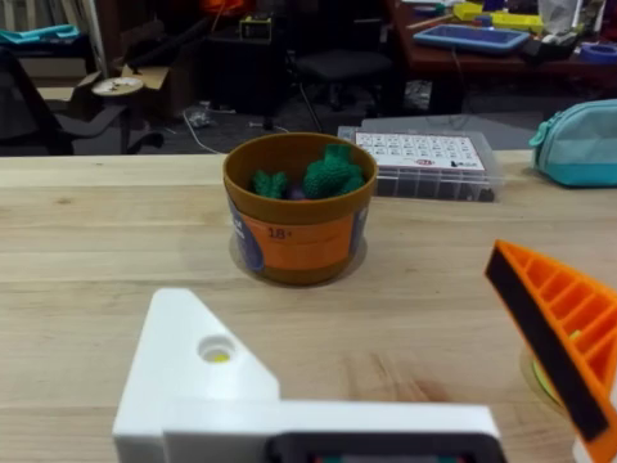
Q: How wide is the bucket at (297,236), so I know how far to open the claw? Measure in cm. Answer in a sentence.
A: The bucket at (297,236) is roughly 12 cm across.
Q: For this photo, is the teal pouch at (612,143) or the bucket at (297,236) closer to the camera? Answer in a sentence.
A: In this photo, of the teal pouch at (612,143) and the bucket at (297,236), the one closer to the camera is the bucket.
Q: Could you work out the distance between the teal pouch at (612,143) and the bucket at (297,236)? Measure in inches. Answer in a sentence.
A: The bucket at (297,236) lies at a distance from the teal pouch at (612,143) of about 17 in.
